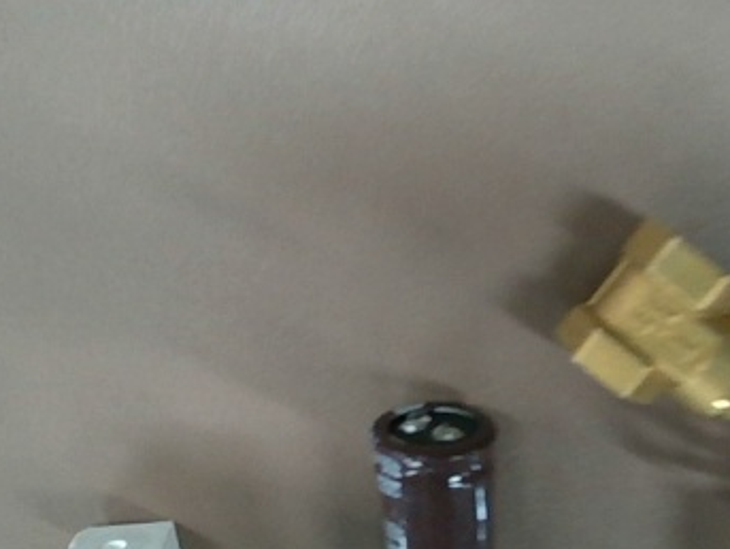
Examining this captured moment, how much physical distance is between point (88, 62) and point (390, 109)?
0.229ft

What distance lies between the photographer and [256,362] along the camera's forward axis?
0.207m

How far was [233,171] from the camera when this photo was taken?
0.195 metres

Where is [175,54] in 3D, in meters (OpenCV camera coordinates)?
(-0.043, -0.049, 0.190)

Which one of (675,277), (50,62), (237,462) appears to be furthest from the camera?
(237,462)

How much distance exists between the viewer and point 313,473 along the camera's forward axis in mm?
213

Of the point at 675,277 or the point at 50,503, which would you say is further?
the point at 50,503

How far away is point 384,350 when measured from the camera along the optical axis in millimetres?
203

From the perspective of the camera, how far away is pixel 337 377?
0.675ft

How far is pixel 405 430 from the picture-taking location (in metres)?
0.195

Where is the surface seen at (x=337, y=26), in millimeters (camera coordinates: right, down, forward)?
(-6, -54, 186)

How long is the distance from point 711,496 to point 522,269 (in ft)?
0.256

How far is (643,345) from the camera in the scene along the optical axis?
0.174 meters

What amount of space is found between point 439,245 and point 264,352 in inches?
2.01

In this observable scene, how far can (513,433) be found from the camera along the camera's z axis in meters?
0.206

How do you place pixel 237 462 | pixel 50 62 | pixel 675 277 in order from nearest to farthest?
1. pixel 675 277
2. pixel 50 62
3. pixel 237 462

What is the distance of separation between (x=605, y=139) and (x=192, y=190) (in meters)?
0.096

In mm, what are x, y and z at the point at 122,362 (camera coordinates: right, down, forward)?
(-61, 23, 210)

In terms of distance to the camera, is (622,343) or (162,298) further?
(162,298)

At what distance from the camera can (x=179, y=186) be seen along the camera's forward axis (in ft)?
0.648

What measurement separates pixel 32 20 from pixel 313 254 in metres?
0.082

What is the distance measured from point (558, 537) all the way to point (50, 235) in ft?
0.492

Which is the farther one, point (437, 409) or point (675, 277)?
point (437, 409)
